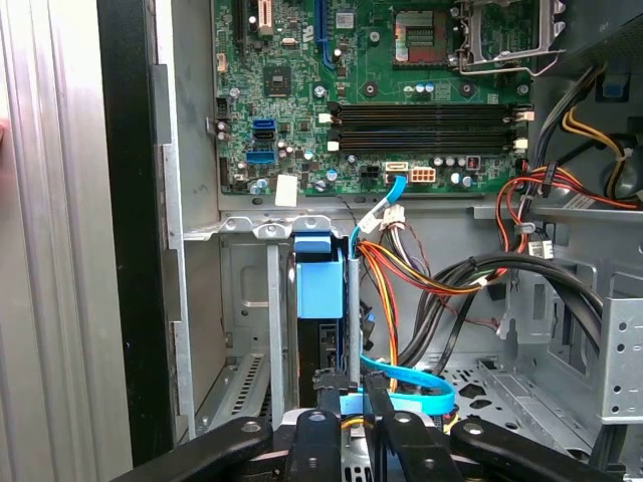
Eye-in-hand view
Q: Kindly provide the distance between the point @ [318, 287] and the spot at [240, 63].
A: 21.1 cm
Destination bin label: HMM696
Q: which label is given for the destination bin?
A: HMM696
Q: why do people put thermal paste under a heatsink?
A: It fills tiny air gaps so heat moves from the chip to the heatsink more easily.
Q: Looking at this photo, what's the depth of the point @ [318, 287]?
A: 18.4 cm
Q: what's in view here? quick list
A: An open computer case with a green circuit board, bundled cables, metal brackets and a black gripper.
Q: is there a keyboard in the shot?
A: No, there's no keyboard in view.
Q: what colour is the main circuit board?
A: green
